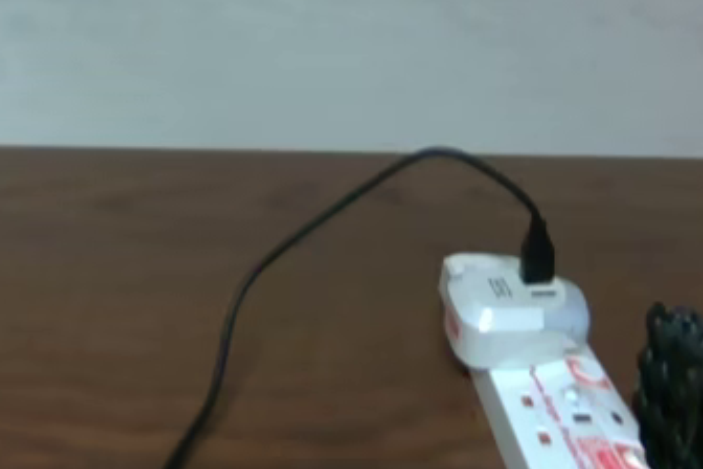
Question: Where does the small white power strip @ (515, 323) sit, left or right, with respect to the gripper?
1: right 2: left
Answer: 1: right

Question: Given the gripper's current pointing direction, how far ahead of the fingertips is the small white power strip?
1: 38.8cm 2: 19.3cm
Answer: 2: 19.3cm

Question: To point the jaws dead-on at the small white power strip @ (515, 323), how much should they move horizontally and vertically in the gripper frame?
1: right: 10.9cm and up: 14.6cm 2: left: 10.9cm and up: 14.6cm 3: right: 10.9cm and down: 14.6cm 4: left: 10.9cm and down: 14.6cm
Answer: 3: right: 10.9cm and down: 14.6cm

